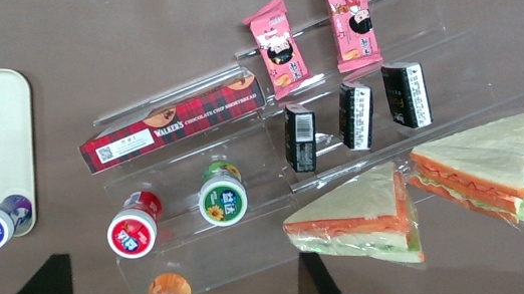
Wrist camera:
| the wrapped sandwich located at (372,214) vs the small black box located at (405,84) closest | wrapped sandwich |
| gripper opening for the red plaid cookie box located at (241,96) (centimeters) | 4.2 |
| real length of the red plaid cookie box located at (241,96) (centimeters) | 23.7 |
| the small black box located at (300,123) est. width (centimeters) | 3.4 |
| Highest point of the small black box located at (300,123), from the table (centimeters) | 14.2 |
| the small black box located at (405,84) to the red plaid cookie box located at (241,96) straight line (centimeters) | 18.7 |
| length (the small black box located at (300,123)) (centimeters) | 8.0 |
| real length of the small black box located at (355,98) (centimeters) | 7.9 |
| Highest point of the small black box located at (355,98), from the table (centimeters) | 14.3 |
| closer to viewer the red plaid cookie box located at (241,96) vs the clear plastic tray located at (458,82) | red plaid cookie box |
